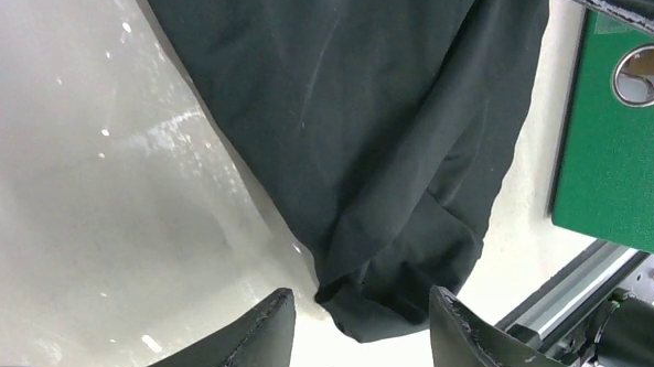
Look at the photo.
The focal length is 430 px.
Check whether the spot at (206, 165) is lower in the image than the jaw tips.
no
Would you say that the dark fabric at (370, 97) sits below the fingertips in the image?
no
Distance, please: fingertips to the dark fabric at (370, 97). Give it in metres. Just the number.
0.077
